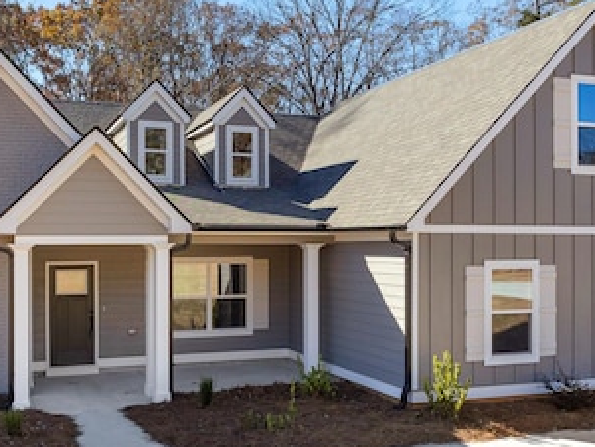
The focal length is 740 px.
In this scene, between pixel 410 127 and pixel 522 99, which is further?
pixel 410 127

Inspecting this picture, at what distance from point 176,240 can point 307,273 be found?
3073mm

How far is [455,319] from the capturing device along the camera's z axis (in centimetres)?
1215

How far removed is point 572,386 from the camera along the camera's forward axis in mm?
12232

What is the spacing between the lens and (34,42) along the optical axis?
3349 cm

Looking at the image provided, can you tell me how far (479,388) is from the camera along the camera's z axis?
1222 centimetres

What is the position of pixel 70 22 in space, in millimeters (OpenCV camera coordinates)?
(-10637, -9313, 34469)

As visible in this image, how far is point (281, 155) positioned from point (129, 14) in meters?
18.3

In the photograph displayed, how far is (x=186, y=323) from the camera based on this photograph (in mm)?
15548

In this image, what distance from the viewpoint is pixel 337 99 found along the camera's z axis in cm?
3495

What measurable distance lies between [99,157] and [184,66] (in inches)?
942

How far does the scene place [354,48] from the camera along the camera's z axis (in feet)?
115

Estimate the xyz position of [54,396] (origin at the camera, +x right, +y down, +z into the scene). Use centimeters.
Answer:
(-420, 298, 1226)

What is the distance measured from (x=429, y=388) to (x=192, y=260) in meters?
6.09

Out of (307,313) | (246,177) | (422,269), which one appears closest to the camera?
(422,269)

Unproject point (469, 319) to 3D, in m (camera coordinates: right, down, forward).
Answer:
(2.81, 1.59, 12.26)

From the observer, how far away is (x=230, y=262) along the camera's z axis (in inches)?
627

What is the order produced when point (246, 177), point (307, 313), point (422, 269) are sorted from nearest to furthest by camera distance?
point (422, 269)
point (307, 313)
point (246, 177)

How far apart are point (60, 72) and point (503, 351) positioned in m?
27.4

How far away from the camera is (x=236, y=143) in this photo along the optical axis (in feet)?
55.8

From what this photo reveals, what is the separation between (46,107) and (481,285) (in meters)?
8.15

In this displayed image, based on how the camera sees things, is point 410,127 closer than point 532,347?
No

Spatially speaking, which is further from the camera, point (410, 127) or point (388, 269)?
point (410, 127)
